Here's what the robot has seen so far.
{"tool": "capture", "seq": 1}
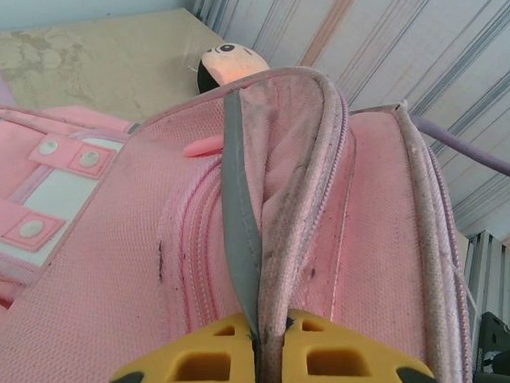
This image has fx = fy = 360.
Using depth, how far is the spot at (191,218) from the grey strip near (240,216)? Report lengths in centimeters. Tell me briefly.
Straight line: 6.8 centimeters.
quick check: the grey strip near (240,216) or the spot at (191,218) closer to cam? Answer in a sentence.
That would be the grey strip near (240,216).
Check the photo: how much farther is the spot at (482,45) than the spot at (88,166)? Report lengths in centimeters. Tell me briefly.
About 27.7 centimeters.
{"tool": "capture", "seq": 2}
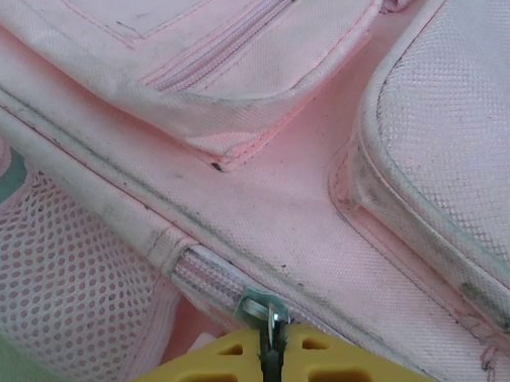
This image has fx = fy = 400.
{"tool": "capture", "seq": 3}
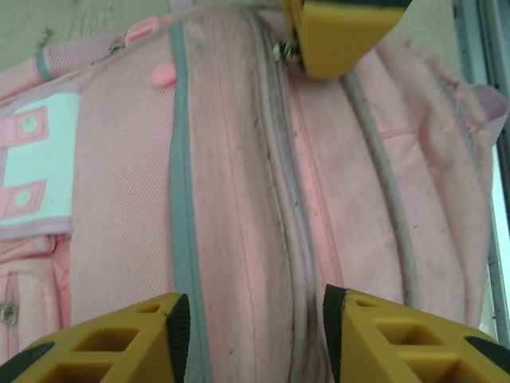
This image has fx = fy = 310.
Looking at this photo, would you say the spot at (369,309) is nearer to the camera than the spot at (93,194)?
Yes
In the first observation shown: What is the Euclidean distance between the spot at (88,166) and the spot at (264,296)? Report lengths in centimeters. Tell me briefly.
Approximately 23.6 centimeters.
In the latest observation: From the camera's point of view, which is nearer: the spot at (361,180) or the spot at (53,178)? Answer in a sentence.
The spot at (361,180) is closer.
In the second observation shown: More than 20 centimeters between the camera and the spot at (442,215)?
No
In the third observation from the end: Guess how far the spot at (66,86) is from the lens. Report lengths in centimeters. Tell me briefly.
About 45.6 centimeters from the camera.
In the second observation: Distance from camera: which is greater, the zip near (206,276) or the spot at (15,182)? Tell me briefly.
Probably the spot at (15,182).
